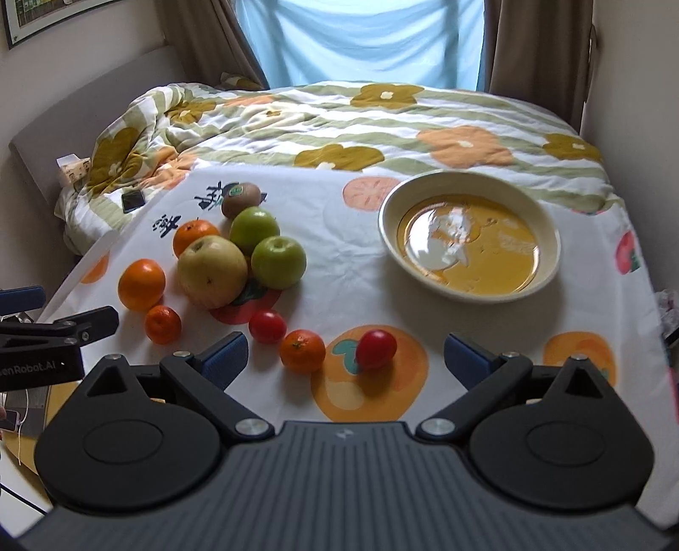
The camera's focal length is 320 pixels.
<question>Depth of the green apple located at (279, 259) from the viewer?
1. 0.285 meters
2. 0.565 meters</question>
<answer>1</answer>
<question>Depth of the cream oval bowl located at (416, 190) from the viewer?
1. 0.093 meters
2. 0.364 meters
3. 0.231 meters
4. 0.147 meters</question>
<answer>2</answer>
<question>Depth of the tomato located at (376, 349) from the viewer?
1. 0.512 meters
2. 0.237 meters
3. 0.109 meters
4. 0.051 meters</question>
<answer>2</answer>
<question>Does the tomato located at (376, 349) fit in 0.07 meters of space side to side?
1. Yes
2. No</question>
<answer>1</answer>
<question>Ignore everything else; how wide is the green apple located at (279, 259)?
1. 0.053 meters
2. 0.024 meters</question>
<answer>1</answer>
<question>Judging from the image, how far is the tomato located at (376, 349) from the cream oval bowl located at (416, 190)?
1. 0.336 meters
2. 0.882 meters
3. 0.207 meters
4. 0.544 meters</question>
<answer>3</answer>
